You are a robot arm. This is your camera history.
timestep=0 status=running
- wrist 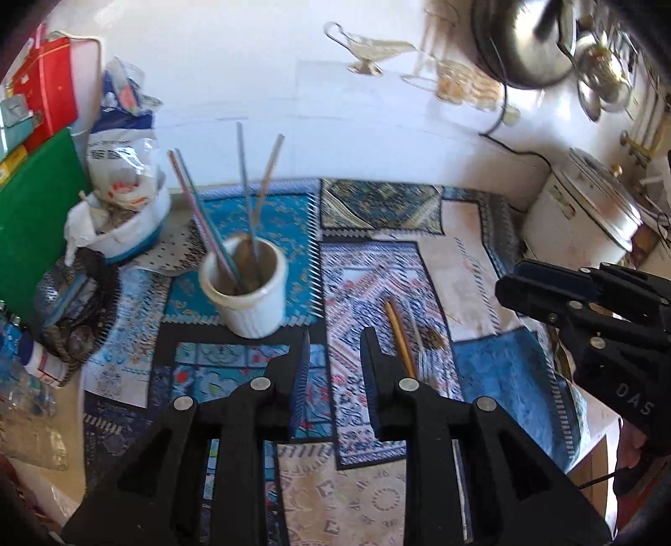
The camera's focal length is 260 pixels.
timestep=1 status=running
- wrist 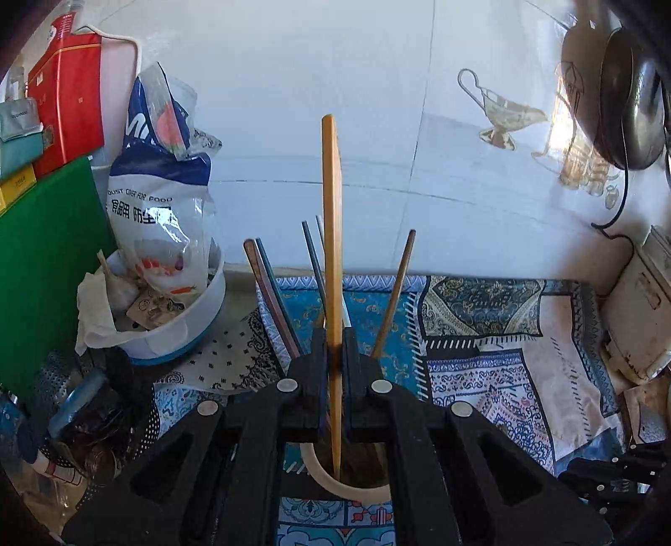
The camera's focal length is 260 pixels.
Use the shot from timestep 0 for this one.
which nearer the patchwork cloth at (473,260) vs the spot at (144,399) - The spot at (144,399).
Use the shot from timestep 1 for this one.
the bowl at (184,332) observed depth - 214 millimeters.
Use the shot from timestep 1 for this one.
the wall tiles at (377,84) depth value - 201 millimeters.
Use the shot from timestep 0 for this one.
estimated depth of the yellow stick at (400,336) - 327 millimeters.
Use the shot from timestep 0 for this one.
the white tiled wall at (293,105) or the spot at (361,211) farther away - The spot at (361,211).
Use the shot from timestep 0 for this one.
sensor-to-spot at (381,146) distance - 398 millimeters.
